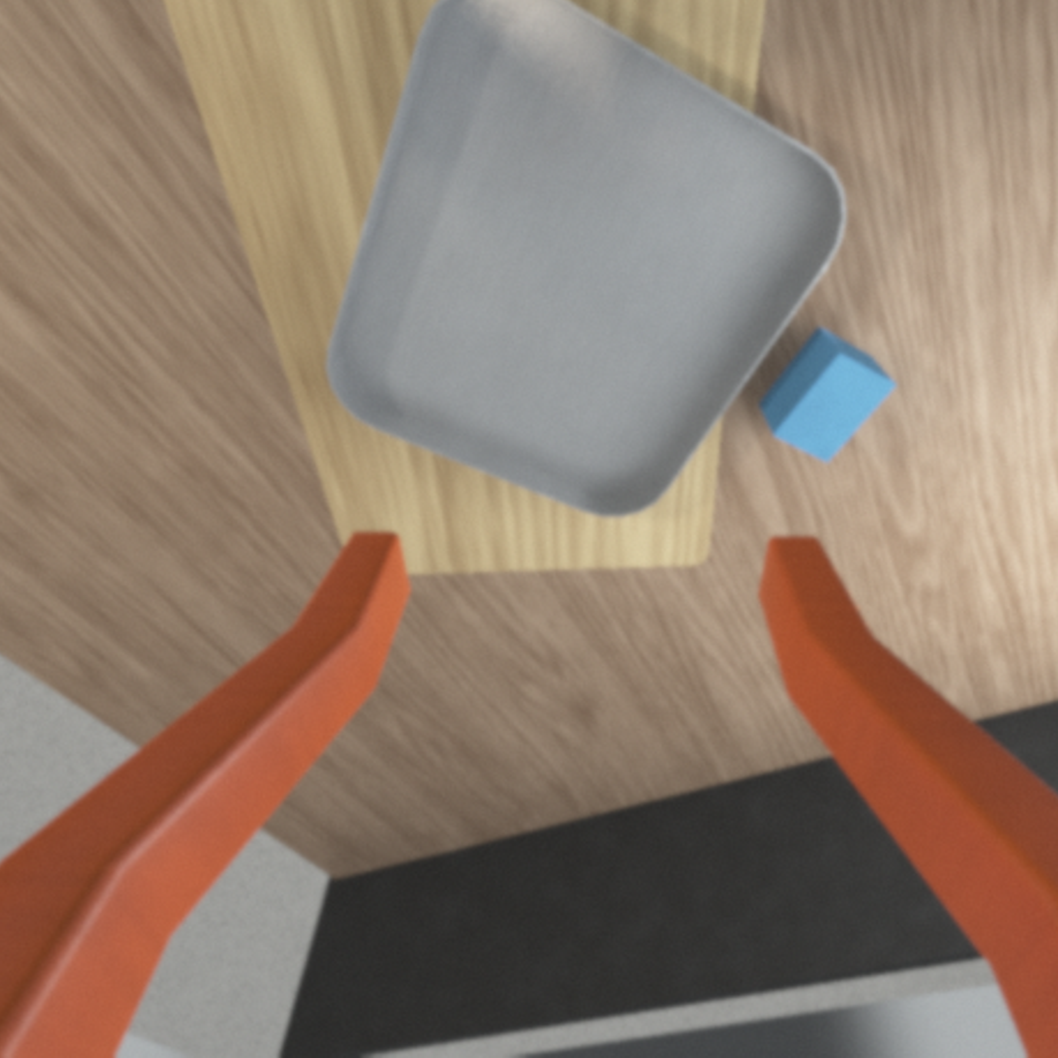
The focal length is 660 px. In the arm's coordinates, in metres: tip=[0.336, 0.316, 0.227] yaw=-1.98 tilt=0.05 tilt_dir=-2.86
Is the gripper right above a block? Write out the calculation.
Block: pixel (824, 395)
Where the gripper would land: (576, 193)
Gap right in the picture ≈ 0.156 m
Gap up in the picture ≈ -0.113 m
Picture right, in the arm's axes = (cos(yaw), sin(yaw)) = (cos(-1.98), sin(-1.98)) = (-0.398, -0.917)
Picture up, in the arm's axes = (-sin(yaw), cos(yaw)) = (0.917, -0.398)
Move = gap right × picture right + gap up × picture up = 0.156 × (-0.398, -0.917) + (-0.113) × (0.917, -0.398) = (-0.166, -0.098) m
Target = tip + move = (0.336, 0.316) + (-0.166, -0.098) = (0.170, 0.218) m
Length of the move = √((-0.166)² + (-0.098)²) = 0.193 m
Lined up (within 0.02 m)? 0.193 ≥ 0.02, so no
